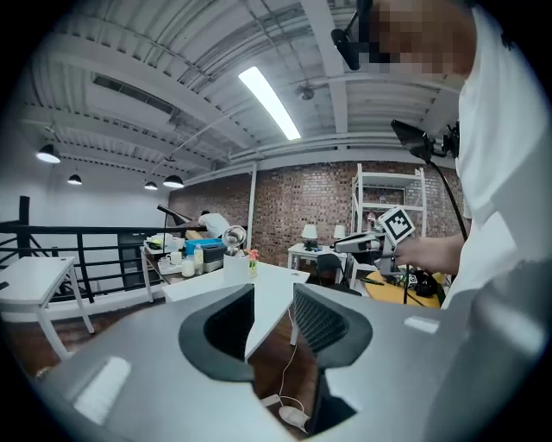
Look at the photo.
Tell me how far into the scene the spot at (246, 131) sits, measured from the camera. Tell me briefly. Close to 2.44m.
Checking: how far is the spot at (231, 152) from my camera right now? Answer in a sentence. It's roughly 3.07m from the lens.
Estimate how far the spot at (351, 141) lies from the spot at (246, 131) in the physical scene. Answer in a sentence. The distance is about 2.08m.
What is the direct line distance between the spot at (381, 145) and the spot at (163, 169)? Tell me briefly. Around 6.45m.
How much distance separates the camera from the spot at (163, 169)? Answer in a sentence. I'd estimate 3.83m.
